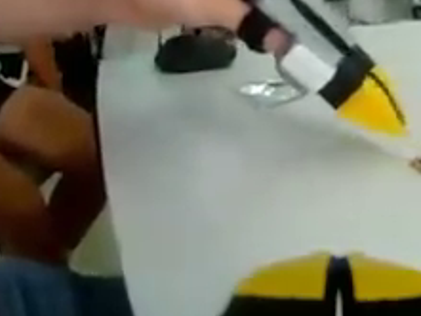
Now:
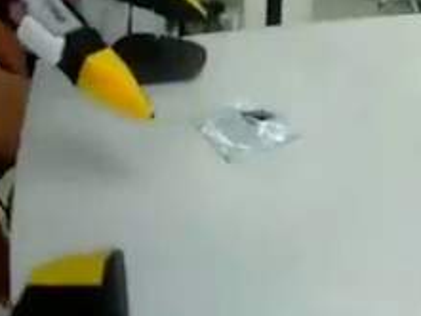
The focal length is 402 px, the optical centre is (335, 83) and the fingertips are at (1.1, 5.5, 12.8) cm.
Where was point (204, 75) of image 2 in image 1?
[235, 64]
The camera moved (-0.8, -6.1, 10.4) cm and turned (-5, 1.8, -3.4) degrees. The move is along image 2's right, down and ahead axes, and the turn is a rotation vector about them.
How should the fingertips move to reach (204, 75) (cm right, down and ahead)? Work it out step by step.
Match in image 1: (235, 64)
Lens distortion: small
With the camera's turn undone = (235, 64) rotated by (5, -1.8, 3.4) degrees = (223, 22)
Shift in y = 22 - 75 = -53 px
Pixels from centre = 22 - 83 = -61 px
Depth = (focal length * move down - pixels from centre * move ahead) / shift = (402 * (-6.1) - (-61) * 10.4) / (-53) = (-2452.2 - (-634.4)) / (-53) = -1817.8 / (-53) = 34.3 cm
Right of the camera: about -11.6 cm
Down from the camera: about -0.7 cm
From the fingertips = (right, down, depth) - fingertips = (-11.6, -0.7, 34.3) - (1.1, 5.5, 12.8) = (-12.7, -6.2, 21.5) cm
If I closed now, would that point be between the fingertips? no
